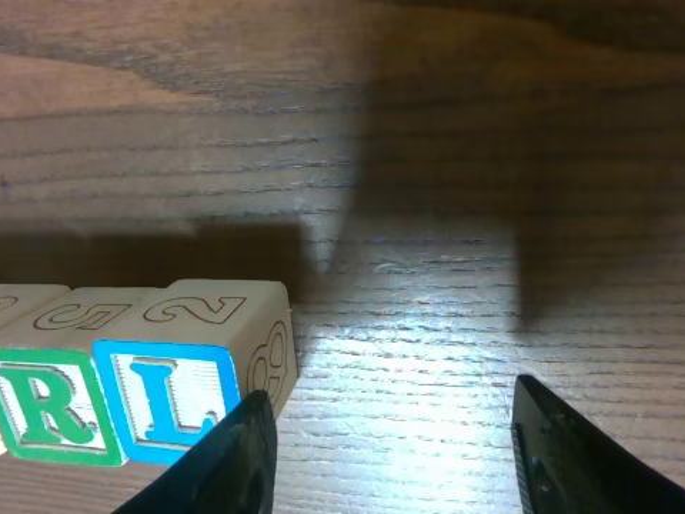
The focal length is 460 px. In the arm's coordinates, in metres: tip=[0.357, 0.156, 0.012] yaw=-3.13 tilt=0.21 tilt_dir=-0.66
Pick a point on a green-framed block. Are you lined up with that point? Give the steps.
Green-framed block: at (39, 383)
Where the gripper would land: (393, 367)
Gap right in the picture ≈ -0.071 m
Gap up in the picture ≈ 0.007 m (measured in the arm's xy plane; from this camera angle, the point appears below the landing spot)
Picture right, in the arm's axes = (cos(yaw), sin(yaw)) = (cos(-3.13), sin(-3.13)) = (-1.000, -0.012)
Picture up, in the arm's axes = (-sin(yaw), cos(yaw)) = (0.012, -1.000)
Move = gap right * picture right + gap up * picture up = -0.071 * (-1.000, -0.012) + 0.007 * (0.012, -1.000) = (0.071, -0.006) m
New position = tip + move = (0.357, 0.156) + (0.071, -0.006) = (0.428, 0.150) m
Length of the move = sqrt(0.071^2 + (-0.006)^2) = 0.071 m
Lined up (within 0.02 m)? 0.071 >= 0.02, so no
